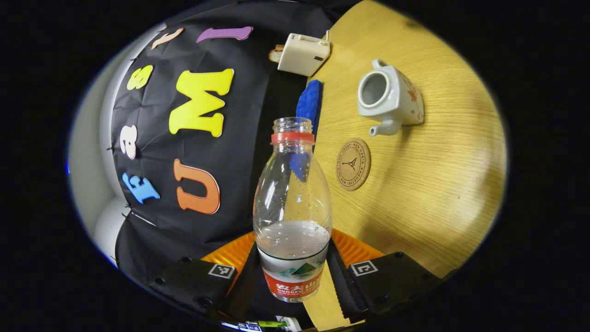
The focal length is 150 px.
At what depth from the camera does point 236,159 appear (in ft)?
1.895

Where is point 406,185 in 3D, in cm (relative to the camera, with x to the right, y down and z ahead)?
(13.6, 2.2, 14.0)

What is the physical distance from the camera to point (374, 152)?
20.0 centimetres

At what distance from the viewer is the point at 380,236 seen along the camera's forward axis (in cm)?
15.7

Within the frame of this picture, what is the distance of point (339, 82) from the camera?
0.308m

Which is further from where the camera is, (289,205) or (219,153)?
(219,153)

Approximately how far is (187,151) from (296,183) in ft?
2.206

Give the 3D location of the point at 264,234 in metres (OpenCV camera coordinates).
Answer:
(-0.019, 0.047, 0.084)

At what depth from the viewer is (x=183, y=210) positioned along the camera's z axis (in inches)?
23.58

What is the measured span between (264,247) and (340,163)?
0.249 meters

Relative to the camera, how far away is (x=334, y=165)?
1.046 feet

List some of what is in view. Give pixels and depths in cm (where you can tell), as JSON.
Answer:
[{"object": "table", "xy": [438, 184]}, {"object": "blue cloth", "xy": [309, 102], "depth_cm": 42.0}, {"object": "white toaster", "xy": [303, 54]}, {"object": "clear water bottle", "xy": [292, 207]}, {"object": "round cork coaster", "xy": [353, 164], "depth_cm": 24.9}, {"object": "white teapot", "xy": [391, 99]}]

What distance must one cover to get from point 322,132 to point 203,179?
21.88 inches

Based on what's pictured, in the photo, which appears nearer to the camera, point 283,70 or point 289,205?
point 289,205

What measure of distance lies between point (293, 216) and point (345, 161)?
0.729 ft

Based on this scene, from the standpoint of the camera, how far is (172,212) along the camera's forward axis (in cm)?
59.2

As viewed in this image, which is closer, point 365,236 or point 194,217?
point 365,236

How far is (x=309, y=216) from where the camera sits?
0.273 feet
